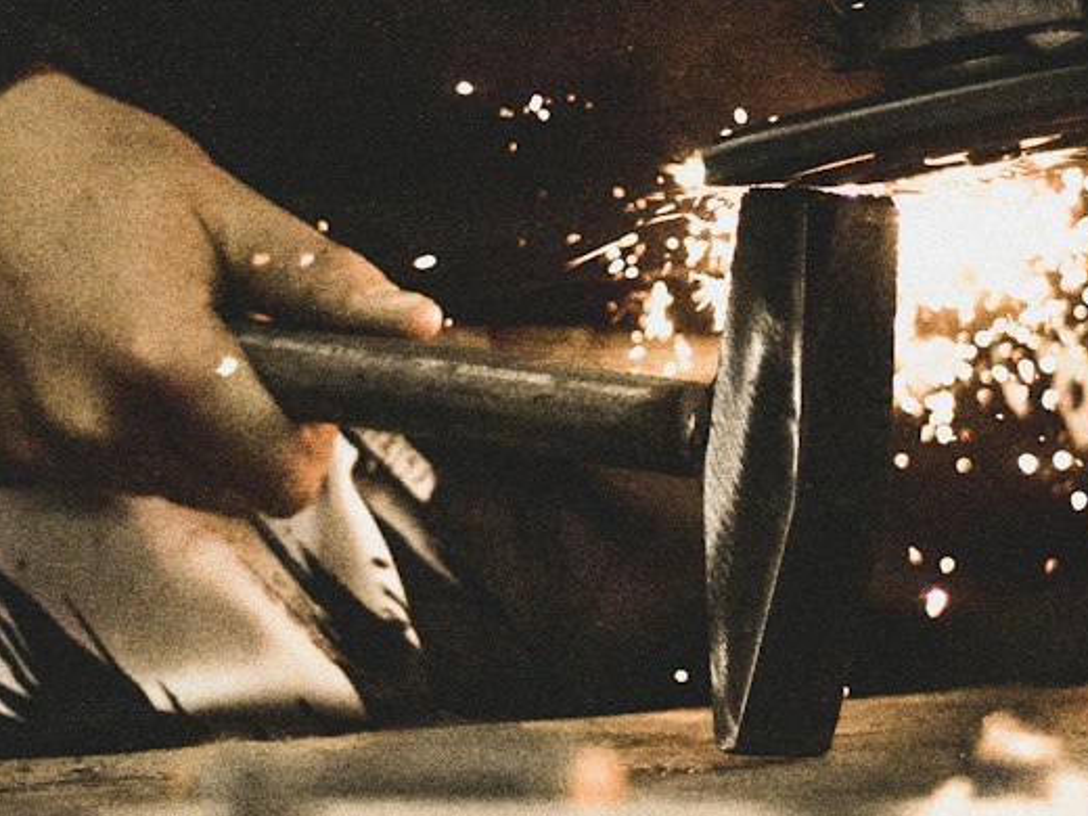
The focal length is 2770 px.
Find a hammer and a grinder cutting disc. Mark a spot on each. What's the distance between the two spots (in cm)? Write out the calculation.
Hammer: at (714, 432), depth: about 62.1 cm
Grinder cutting disc: at (1040, 105), depth: about 53.1 cm
Offset across the image: about 9.5 cm
Depth offset = 62.1 - 53.1 = 9.0 cm
Total distance = sqrt(offset across the image^2 + depth offset^2) = sqrt(9.5^2 + 9.0^2) = 13.1 cm
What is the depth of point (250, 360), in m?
0.647
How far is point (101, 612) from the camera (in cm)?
76.3
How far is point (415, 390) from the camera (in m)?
0.639
